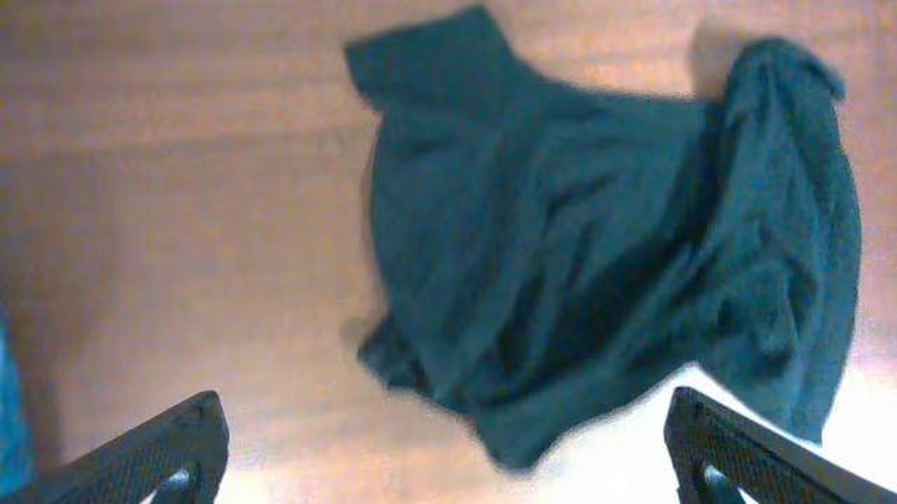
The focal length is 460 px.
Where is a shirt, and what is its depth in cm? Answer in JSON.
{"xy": [603, 238], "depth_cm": 39.9}
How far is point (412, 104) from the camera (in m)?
0.386
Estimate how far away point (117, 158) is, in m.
0.372
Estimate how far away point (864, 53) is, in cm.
42.4
